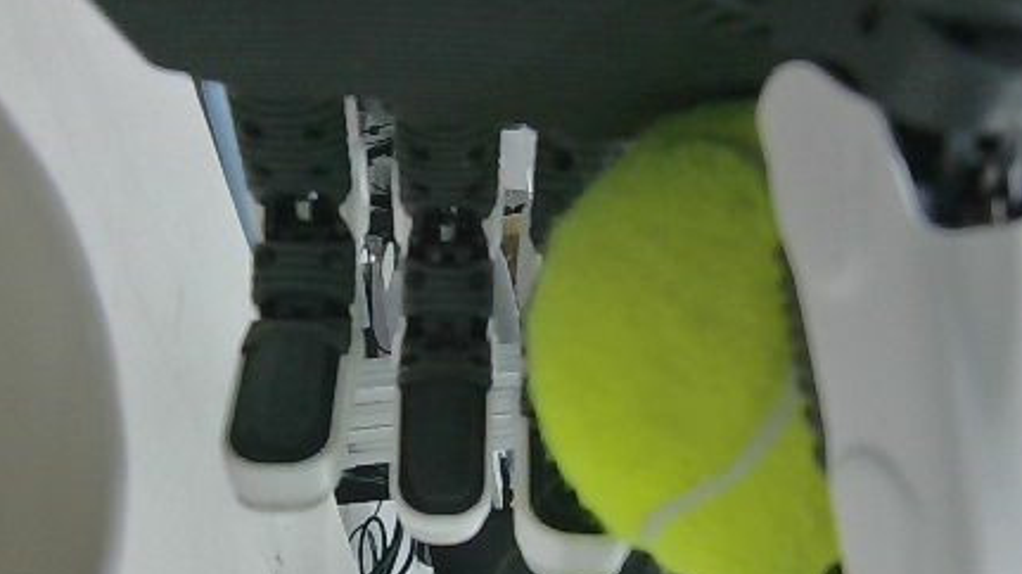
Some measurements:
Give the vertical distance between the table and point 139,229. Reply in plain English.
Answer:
It's 0.000 m up.
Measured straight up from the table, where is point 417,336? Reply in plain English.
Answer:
Its height is 0.144 m.
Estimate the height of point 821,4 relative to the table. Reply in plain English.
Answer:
Its height is 0.191 m.
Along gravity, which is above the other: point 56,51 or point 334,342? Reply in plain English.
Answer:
It's point 334,342.
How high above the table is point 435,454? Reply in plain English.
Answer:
Its height is 0.146 m.
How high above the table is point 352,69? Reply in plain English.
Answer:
It's 0.154 m up.
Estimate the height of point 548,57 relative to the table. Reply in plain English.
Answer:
It's 0.172 m up.
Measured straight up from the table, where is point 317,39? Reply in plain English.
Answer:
It's 0.152 m up.
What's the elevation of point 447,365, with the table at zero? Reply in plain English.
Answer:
Its height is 0.149 m.
